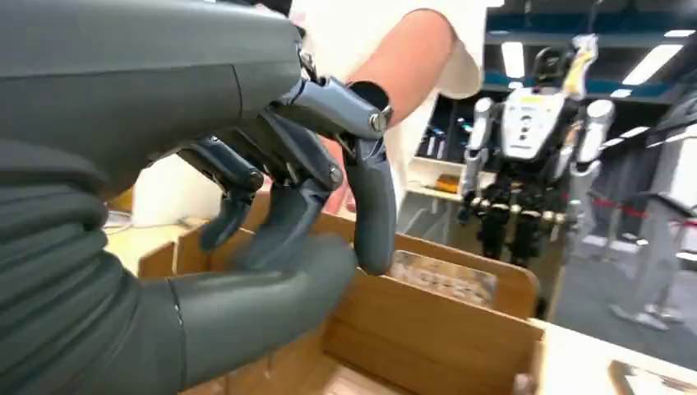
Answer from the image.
sensor-to-spot at (398, 306) distance = 20.3 cm
the box wall at pixel (426, 316) depth (from camera) = 19.4 cm
